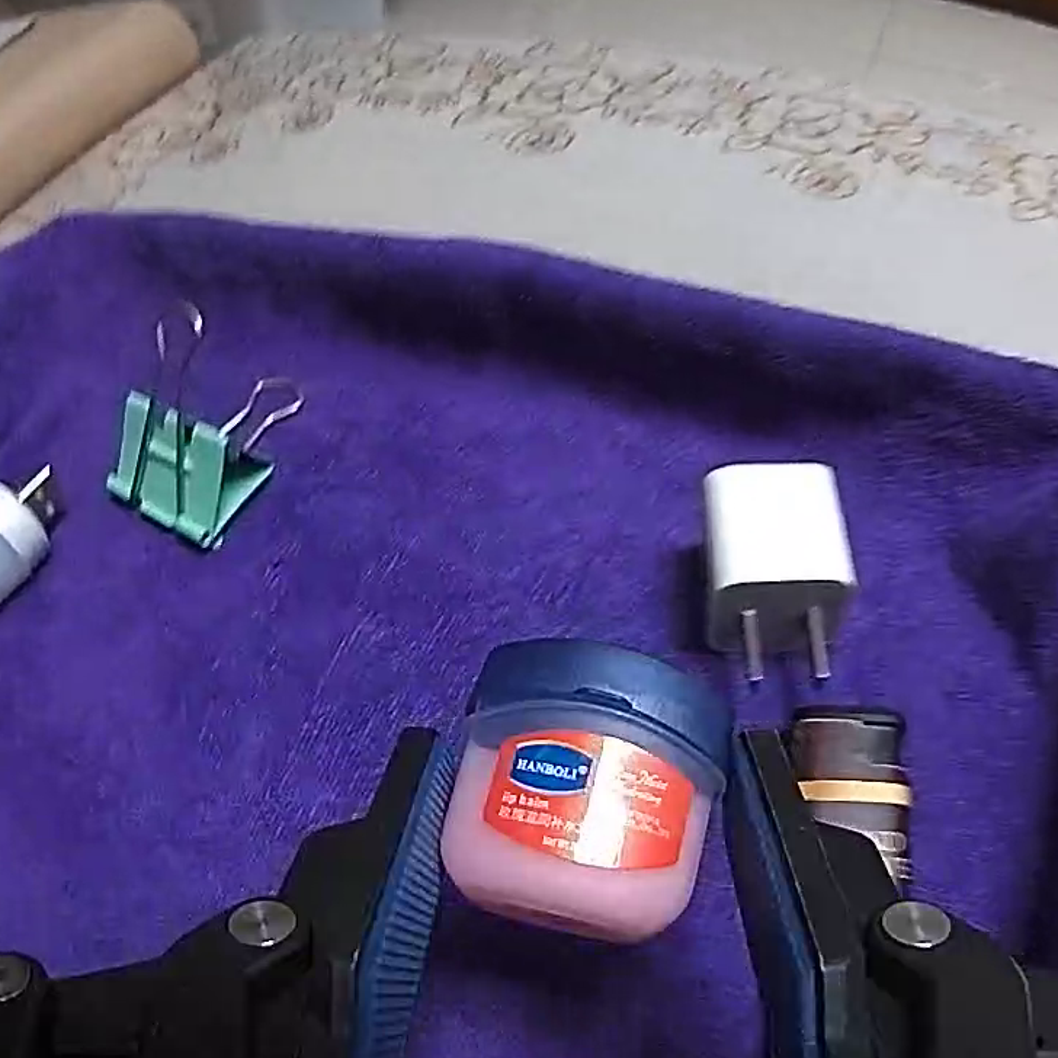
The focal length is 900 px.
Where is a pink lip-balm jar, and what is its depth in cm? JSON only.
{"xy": [590, 772], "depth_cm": 10.7}
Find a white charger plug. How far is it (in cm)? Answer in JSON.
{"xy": [776, 523], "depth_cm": 16.7}
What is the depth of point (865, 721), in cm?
15.7
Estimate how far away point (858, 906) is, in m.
0.080
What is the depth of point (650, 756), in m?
0.109
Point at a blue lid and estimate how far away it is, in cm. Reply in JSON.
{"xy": [535, 667], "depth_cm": 11.4}
